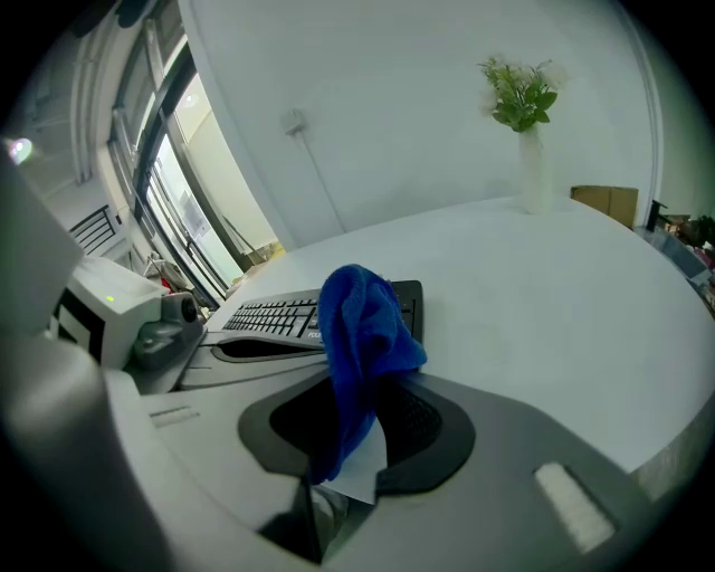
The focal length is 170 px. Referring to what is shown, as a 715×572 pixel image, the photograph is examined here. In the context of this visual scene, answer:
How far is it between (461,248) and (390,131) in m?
0.52

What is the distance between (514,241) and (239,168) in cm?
108.0

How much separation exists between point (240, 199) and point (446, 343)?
1.64 metres

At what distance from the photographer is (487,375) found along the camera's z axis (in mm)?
117

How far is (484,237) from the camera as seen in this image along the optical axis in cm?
27.6

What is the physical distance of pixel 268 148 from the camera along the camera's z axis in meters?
0.59

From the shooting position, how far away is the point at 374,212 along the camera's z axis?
69.2 cm

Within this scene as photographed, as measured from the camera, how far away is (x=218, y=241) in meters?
1.44

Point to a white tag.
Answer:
[364,468]

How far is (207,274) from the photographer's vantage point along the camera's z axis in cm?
183.6

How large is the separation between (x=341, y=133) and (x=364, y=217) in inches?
13.91

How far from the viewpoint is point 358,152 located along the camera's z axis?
1.818 feet

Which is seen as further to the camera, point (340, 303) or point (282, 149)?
point (282, 149)

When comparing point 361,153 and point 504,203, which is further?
point 361,153

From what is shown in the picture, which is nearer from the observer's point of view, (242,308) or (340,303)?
(340,303)

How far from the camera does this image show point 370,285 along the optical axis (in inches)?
3.88

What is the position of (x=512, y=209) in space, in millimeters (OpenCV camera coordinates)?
(375, -176, 316)

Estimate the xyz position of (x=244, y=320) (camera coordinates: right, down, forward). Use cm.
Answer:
(-25.0, 8.5, 31.6)
